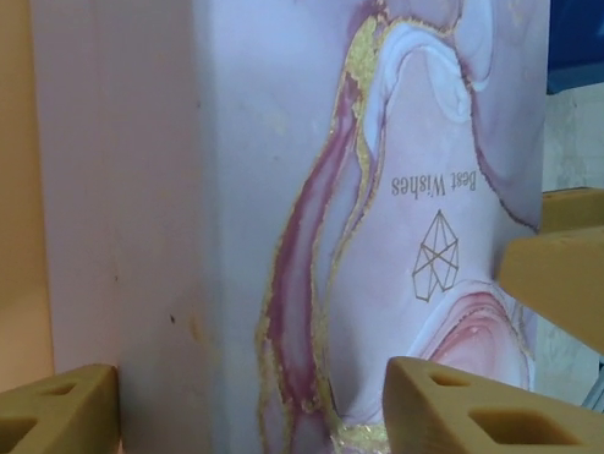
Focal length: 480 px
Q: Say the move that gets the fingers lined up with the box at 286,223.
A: 6 millimeters to the right and 36 millimeters up
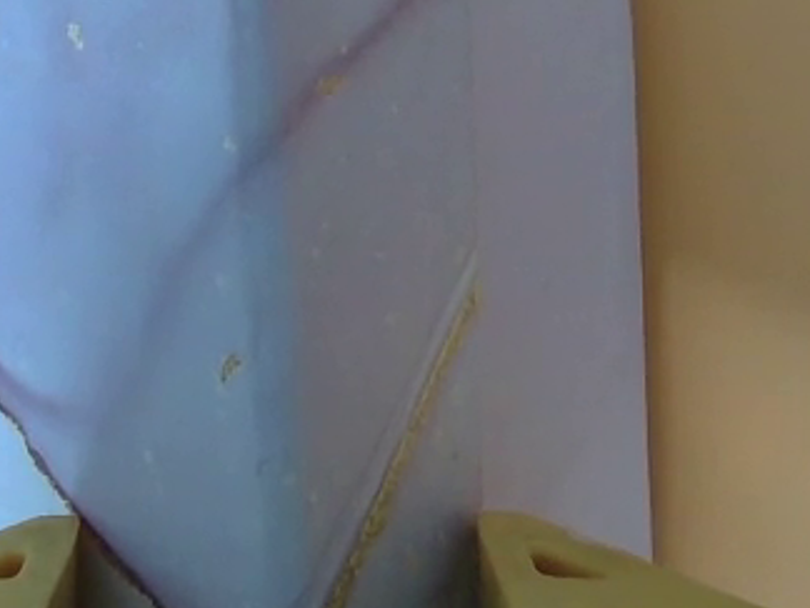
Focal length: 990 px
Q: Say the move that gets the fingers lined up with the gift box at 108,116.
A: 15 millimeters to the left and 42 millimeters up
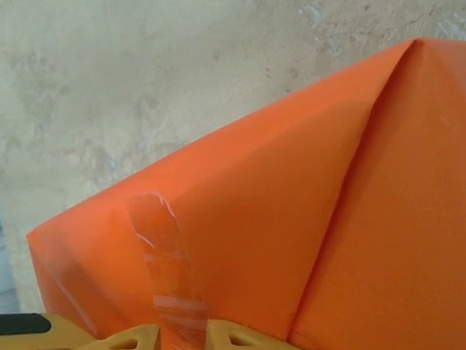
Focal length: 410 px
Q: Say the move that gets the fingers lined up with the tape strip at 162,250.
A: 6 millimeters to the left and 18 millimeters up
